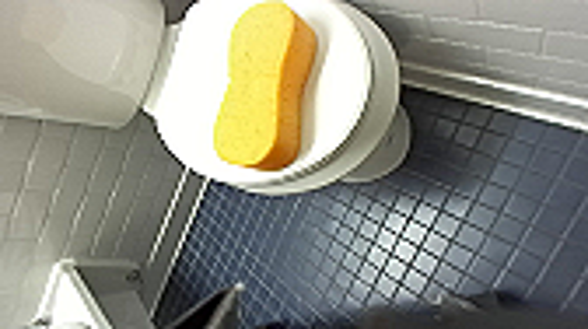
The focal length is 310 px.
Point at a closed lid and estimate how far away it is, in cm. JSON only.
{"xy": [348, 89], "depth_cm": 40.4}
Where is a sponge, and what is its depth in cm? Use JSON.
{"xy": [257, 82], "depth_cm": 41.4}
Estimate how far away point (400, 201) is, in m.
0.784
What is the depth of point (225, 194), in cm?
118.3
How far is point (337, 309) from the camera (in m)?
0.843
